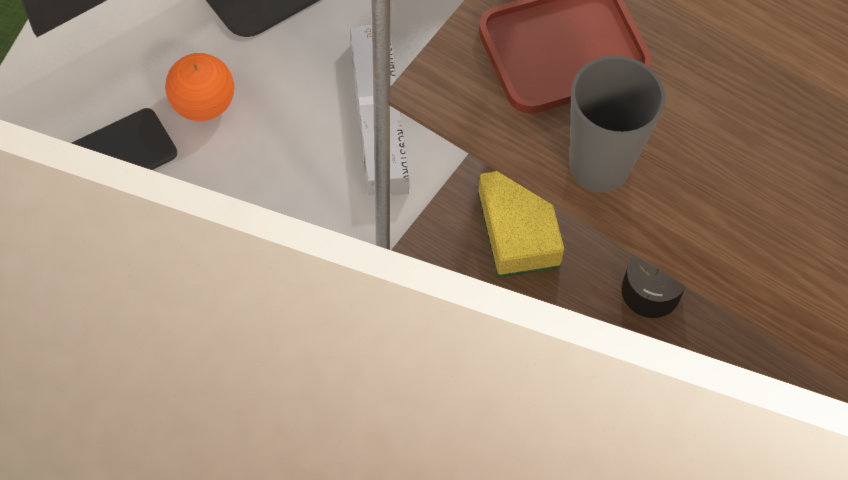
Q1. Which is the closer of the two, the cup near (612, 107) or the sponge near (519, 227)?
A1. The cup.

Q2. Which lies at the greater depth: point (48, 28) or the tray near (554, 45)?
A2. Point (48, 28).

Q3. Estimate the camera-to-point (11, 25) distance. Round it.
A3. 2.7 metres.

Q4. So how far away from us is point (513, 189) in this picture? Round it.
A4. 1.4 metres.

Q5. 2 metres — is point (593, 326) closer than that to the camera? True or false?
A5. True.

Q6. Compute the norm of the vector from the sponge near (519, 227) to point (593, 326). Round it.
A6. 0.6 metres.

